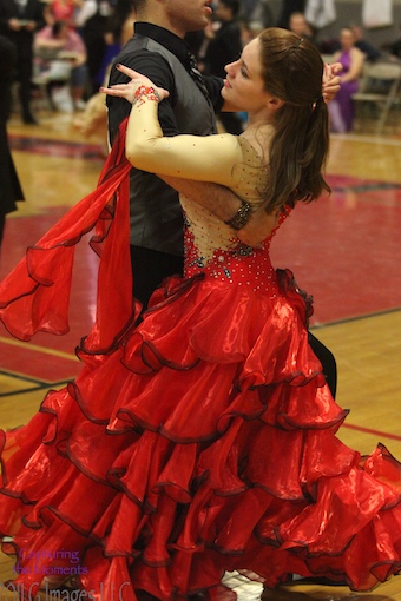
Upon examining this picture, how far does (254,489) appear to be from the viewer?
305cm

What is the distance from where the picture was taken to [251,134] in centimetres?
309

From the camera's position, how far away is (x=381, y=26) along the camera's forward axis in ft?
60.0

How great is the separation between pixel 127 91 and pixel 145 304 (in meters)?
0.65

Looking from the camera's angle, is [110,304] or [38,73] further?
[38,73]

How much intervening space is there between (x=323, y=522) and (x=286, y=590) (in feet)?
1.26

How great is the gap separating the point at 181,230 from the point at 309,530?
2.94ft

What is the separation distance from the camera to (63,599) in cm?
318

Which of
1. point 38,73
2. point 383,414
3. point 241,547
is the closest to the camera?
point 241,547

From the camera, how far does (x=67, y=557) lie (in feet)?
10.2

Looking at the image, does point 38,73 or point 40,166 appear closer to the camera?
point 40,166

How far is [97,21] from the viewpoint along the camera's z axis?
586 inches

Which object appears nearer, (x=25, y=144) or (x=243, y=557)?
(x=243, y=557)

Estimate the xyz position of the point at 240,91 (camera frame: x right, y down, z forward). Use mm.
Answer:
(100, -531, 3081)

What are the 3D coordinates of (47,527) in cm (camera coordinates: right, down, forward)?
(-39, 58, 315)

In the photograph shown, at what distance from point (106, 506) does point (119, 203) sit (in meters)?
0.78

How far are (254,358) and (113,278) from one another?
0.45 m

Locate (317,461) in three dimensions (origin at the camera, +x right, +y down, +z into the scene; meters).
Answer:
(0.29, 0.40, 3.05)

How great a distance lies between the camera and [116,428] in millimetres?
3050

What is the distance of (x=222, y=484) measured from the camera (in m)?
3.00

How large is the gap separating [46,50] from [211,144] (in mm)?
14872

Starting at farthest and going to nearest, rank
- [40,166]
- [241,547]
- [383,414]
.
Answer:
[40,166] > [383,414] > [241,547]

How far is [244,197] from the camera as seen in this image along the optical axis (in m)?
3.06
